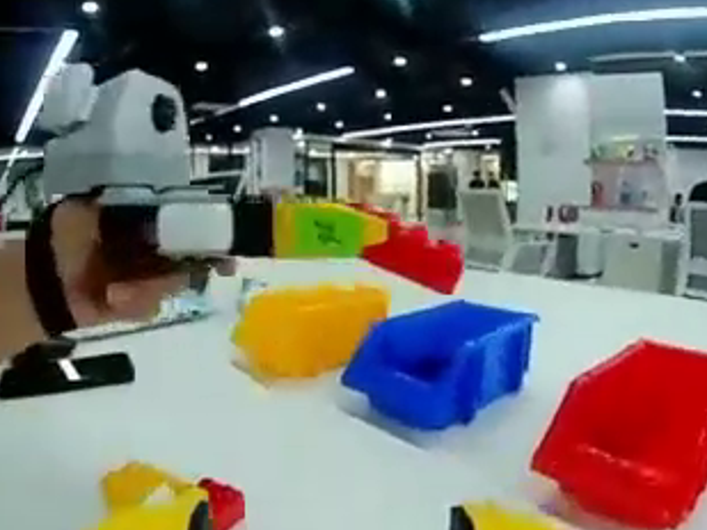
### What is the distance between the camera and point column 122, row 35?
Approximately 3.74 m.

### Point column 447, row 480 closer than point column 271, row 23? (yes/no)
Yes.

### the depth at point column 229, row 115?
Looks like 5.18 m.

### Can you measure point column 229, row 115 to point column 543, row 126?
Looks like 3.55 m.

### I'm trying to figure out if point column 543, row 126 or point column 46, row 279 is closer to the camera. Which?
Should be point column 46, row 279.

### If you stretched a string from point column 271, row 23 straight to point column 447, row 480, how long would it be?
That's roughly 4.34 m.

